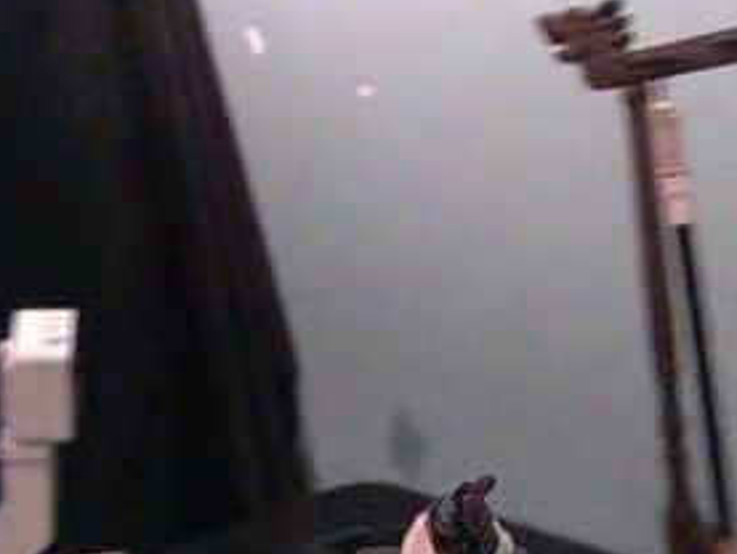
* **Distance (the point at (139,147), the point at (325,35)) (cm):** 27.0
* **the point at (139,147) camera range (cm):** 109.6
* **range to the point at (97,398) (cm):** 105.6
* **the point at (19,54) camera depth (cm):** 102.2
* **Euclidean distance the point at (19,54) to the point at (105,406) (cm):** 35.7
* **distance from camera to the point at (240,246) (cm):** 112.3
